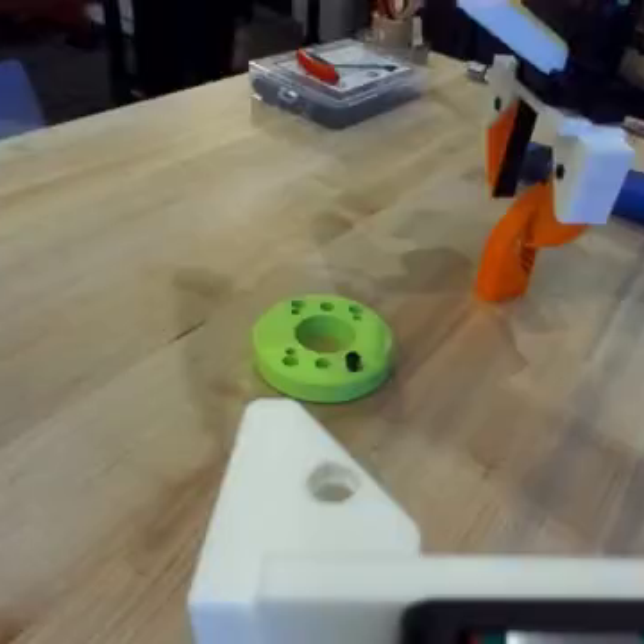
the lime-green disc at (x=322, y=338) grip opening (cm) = 8.4
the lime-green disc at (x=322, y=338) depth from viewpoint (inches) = 16.8
